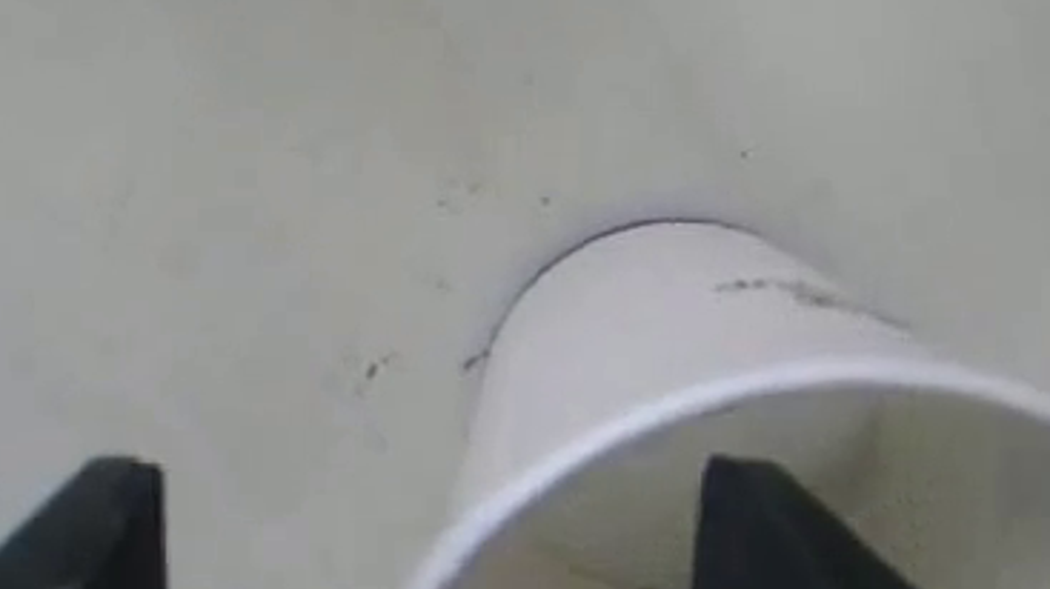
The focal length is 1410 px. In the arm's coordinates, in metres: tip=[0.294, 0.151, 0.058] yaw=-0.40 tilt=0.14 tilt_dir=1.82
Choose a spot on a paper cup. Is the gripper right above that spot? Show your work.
Paper cup: at (619, 344)
Going straight down, the gripper lands at: (435, 557)
Error right in the image ≈ 0.016 m
Error up in the image ≈ 0.014 m
Image right, in the arm's axes = (cos(yaw), sin(yaw)) = (cos(-0.40), sin(-0.40)) = (0.921, -0.389)
Image up, in the arm's axes = (-sin(yaw), cos(yaw)) = (0.389, 0.921)
Move = error right · image right + error up · image up = 0.016 · (0.921, -0.389) + 0.014 · (0.389, 0.921) = (0.020, 0.007) m
Goal = tip + move = (0.294, 0.151) + (0.020, 0.007) = (0.314, 0.158) m
Distance to move = √(0.020² + 0.007²) = 0.021 m
Lined up (within 0.02 m)? 0.021 ≥ 0.02, so no
